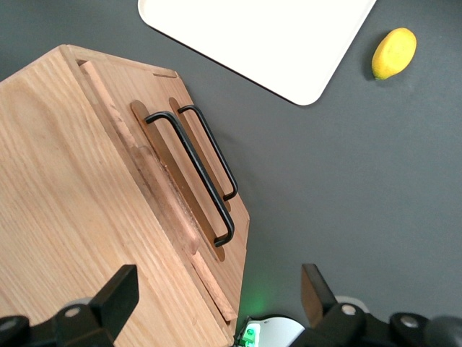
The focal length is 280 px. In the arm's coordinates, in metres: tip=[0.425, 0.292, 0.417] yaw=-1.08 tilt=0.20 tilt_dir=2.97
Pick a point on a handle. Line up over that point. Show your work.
Handle: pixel (166, 115)
Going straight down, the gripper lands at: (256, 140)
Error right in the picture ≈ -0.079 m
Error up in the picture ≈ 0.073 m
Picture right, in the arm's axes = (cos(yaw), sin(yaw)) = (cos(-1.08), sin(-1.08)) = (0.471, -0.882)
Picture up, in the arm's axes = (-sin(yaw), cos(yaw)) = (0.882, 0.471)
Move = error right × picture right + error up × picture up = -0.079 × (0.471, -0.882) + 0.073 × (0.882, 0.471) = (0.027, 0.104) m
Goal = tip + move = (0.425, 0.292) + (0.027, 0.104) = (0.452, 0.396) m
Length of the move = √(0.027² + 0.104²) = 0.107 m
Already lined up (within 0.02 m)? 0.107 ≥ 0.02, so no
